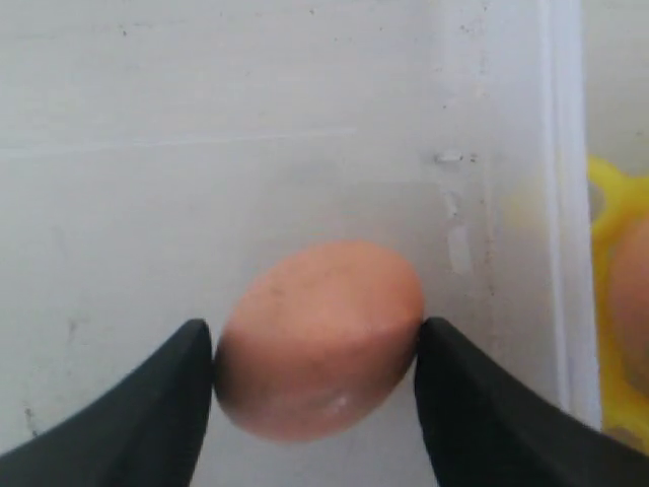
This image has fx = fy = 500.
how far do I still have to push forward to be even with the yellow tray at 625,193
The yellow tray at 625,193: 26 millimeters.

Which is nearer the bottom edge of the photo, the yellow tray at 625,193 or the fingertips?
The fingertips are nearer the bottom of the photo than the yellow tray at 625,193.

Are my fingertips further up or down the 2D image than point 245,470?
In the 2D image, the fingertips appear further up.

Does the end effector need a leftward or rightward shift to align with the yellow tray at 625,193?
That's right.

